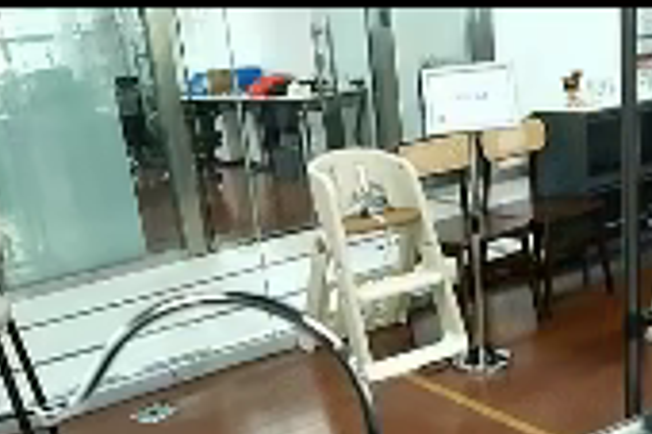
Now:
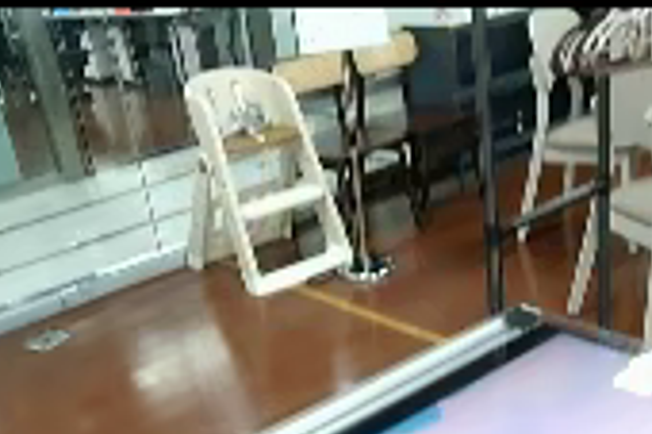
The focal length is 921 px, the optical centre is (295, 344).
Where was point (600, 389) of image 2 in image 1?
out of view
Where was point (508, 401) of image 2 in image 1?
out of view
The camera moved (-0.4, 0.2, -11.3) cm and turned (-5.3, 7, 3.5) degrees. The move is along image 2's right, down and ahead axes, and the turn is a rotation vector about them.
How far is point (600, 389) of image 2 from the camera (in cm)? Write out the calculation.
Match in image 1: out of view, so can't triangulate
Depth by eye ≈ 123.7 cm
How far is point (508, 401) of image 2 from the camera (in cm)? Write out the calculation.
Match in image 1: out of view, so can't triangulate
Depth by eye ≈ 124.6 cm
